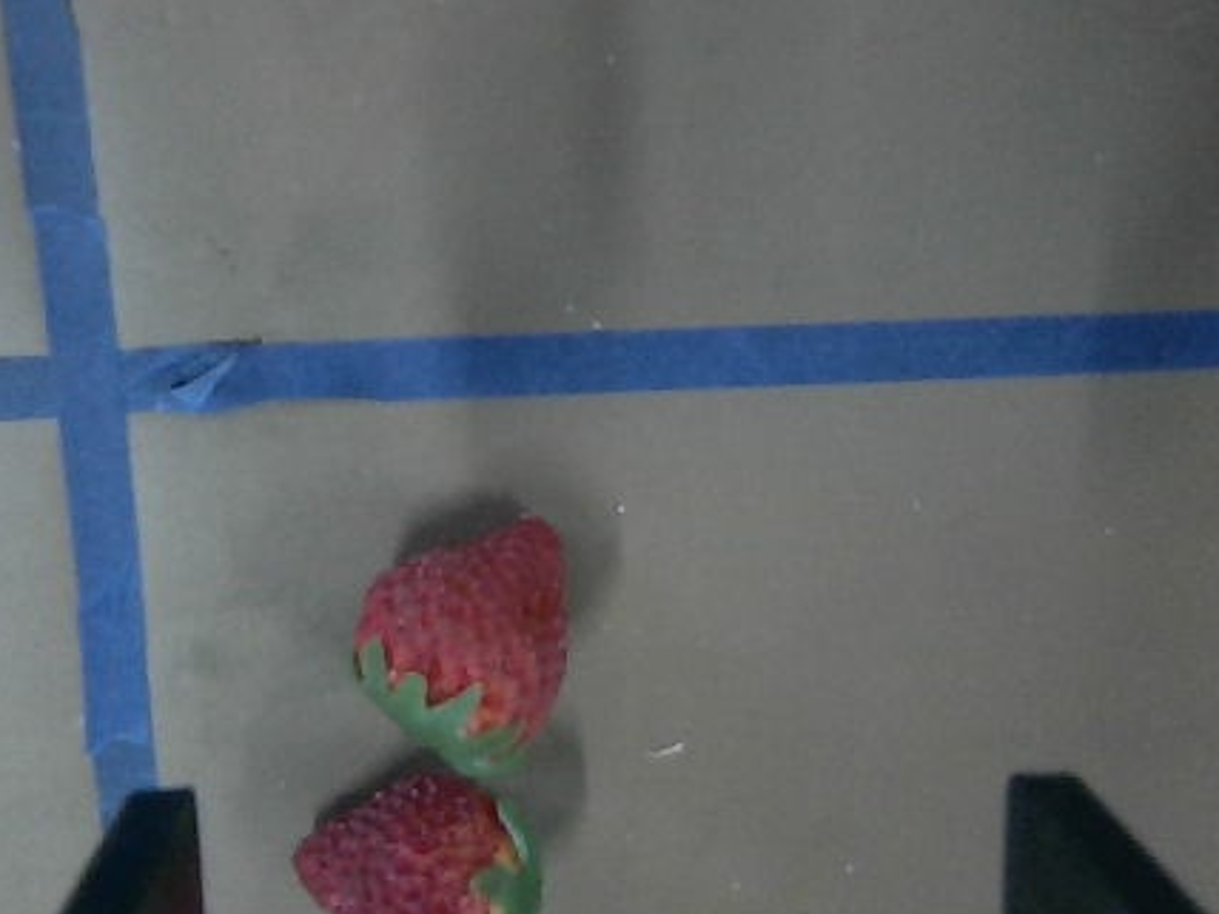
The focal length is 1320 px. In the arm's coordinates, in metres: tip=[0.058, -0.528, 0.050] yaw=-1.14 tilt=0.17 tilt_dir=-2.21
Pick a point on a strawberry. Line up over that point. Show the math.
Strawberry: at (422, 872)
Going straight down, the gripper lands at: (563, 690)
Error right in the picture ~ -0.022 m
Error up in the picture ~ -0.032 m
Picture right, in the arm's axes = (cos(yaw), sin(yaw)) = (cos(-1.14), sin(-1.14)) = (0.418, -0.909)
Picture up, in the arm's axes = (-sin(yaw), cos(yaw)) = (0.909, 0.418)
Move = error right * picture right + error up * picture up = -0.022 * (0.418, -0.909) + (-0.032) * (0.909, 0.418) = (-0.038, 0.007) m
New position = tip + move = (0.058, -0.528) + (-0.038, 0.007) = (0.020, -0.521) m
Length of the move = sqrt((-0.038)**2 + 0.007**2) = 0.039 m
Lined up to begin with (within 0.02 m)? 0.039 >= 0.02, so no
